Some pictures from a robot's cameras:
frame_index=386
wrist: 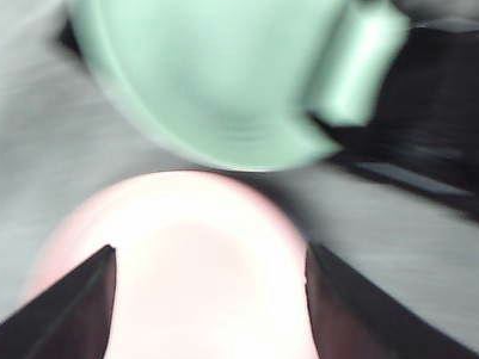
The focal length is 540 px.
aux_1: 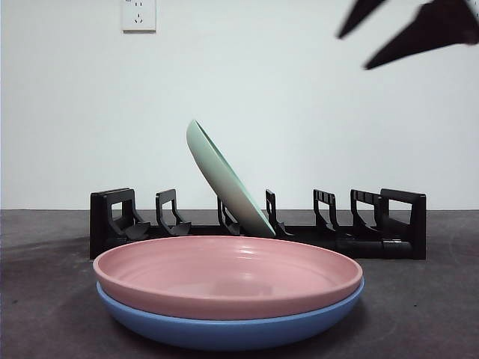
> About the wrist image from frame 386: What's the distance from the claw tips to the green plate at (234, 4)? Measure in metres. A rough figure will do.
About 0.24 m from the green plate at (234, 4).
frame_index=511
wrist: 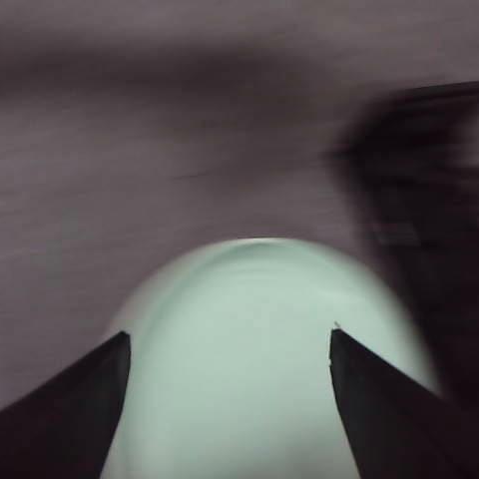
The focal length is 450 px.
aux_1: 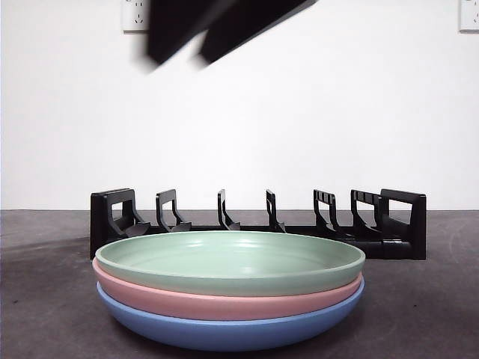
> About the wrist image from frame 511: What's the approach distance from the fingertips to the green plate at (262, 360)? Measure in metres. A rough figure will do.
About 0.14 m.
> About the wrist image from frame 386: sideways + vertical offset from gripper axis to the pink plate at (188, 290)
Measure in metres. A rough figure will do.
Shift 0.01 m left and 0.16 m down.
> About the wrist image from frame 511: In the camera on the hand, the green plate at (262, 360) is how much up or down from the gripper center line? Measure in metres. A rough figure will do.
Looks like 0.11 m down.
